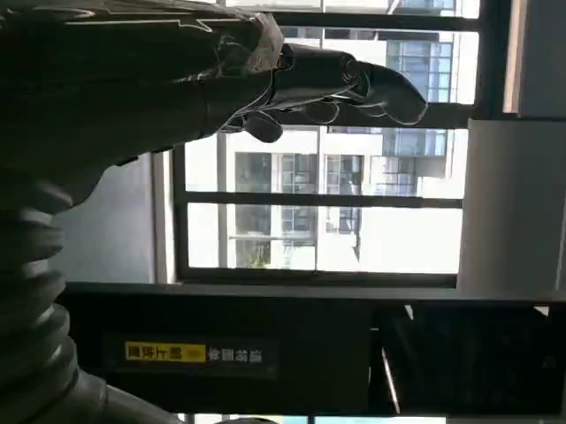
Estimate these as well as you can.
- how far the spot at pixel <207, 155> from the spot at pixel <516, 224>
A: 1.95 metres
B: 2.97 metres
- A
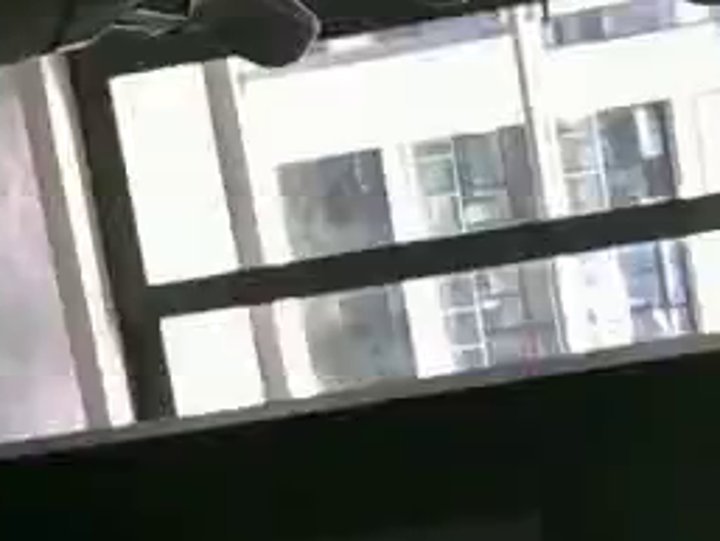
- how far the spot at pixel <444, 217> from the spot at pixel <309, 320>
A: 0.23 metres
B: 0.37 metres
C: 0.14 metres
- B
